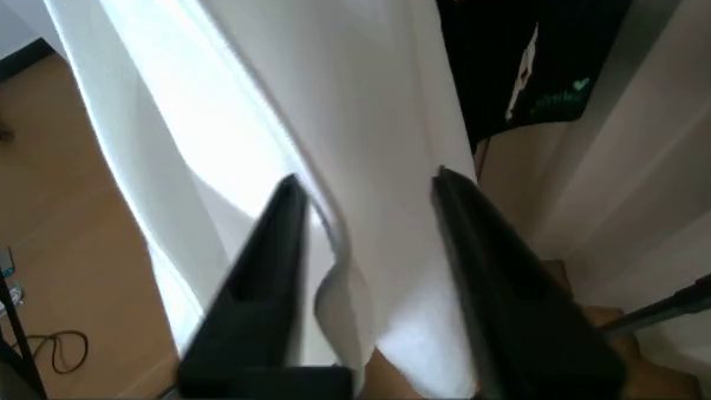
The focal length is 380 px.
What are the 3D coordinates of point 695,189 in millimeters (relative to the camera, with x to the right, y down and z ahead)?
(551, -17, 629)

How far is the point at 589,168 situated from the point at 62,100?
7.132 ft

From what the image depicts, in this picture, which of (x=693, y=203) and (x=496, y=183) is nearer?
(x=693, y=203)

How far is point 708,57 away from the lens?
1.662 feet

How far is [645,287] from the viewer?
0.908m

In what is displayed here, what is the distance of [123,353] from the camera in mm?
1253

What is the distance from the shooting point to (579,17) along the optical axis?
46.1 cm

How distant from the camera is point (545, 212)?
3.106ft

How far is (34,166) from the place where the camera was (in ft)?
5.305

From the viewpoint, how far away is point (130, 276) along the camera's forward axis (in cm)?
137.8

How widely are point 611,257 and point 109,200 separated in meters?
1.728

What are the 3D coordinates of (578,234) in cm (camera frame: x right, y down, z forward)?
(57.4, 8.8, 99.9)

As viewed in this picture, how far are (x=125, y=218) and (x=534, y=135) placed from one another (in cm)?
147.1

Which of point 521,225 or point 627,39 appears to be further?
point 521,225

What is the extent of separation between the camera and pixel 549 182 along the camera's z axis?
899 millimetres

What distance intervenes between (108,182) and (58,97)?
63.1cm

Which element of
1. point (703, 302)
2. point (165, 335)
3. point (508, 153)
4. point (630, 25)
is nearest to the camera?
point (703, 302)

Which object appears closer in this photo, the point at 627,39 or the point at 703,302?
the point at 703,302

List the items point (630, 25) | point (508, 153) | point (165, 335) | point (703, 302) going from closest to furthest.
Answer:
point (703, 302) < point (630, 25) < point (508, 153) < point (165, 335)

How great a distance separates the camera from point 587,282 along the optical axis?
105.7cm

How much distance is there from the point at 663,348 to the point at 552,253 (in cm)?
33.6

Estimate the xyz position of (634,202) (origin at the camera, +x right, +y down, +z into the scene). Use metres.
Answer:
(0.569, 0.005, 0.788)

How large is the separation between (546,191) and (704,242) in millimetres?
306
